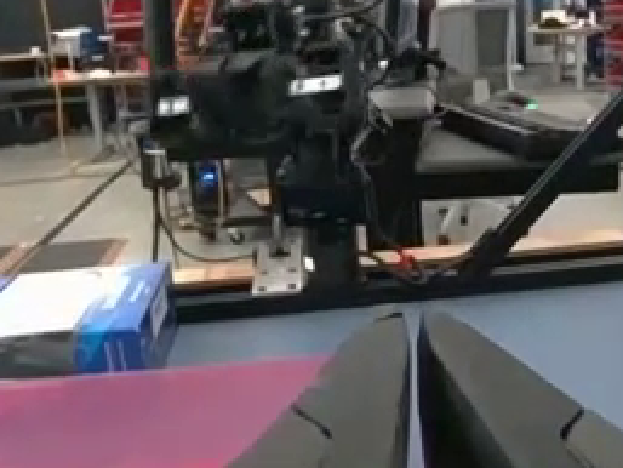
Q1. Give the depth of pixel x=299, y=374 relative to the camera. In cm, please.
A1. 56.8 cm

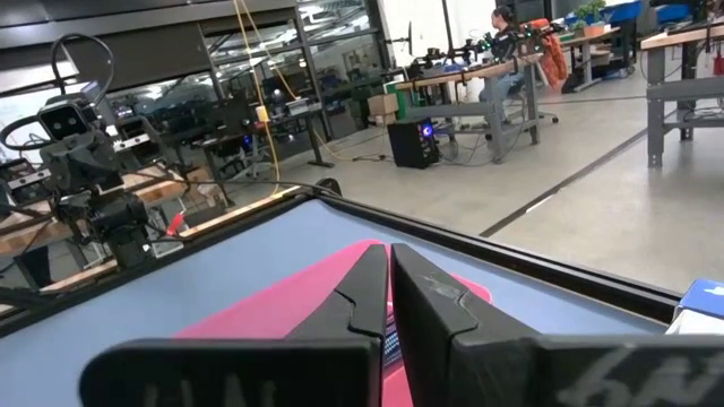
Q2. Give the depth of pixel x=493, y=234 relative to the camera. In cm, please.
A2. 218.6 cm

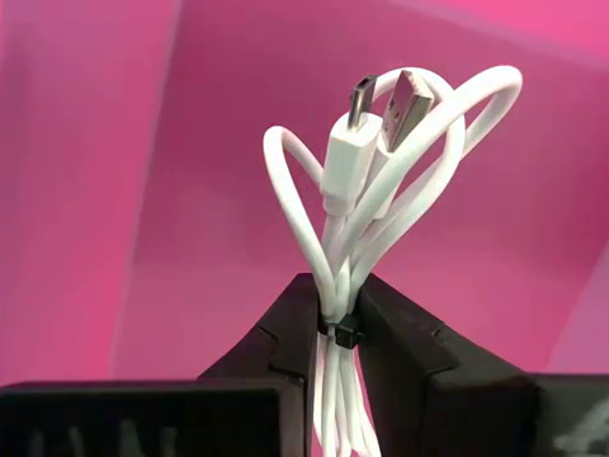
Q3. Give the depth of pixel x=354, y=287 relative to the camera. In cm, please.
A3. 9.4 cm

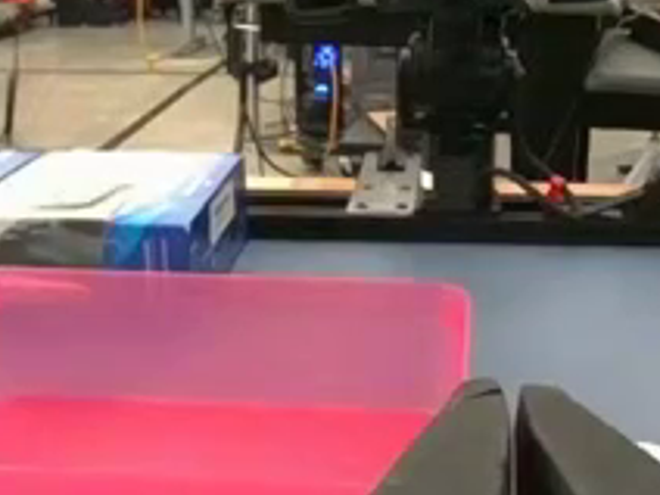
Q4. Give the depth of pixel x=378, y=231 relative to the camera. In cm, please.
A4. 77.3 cm

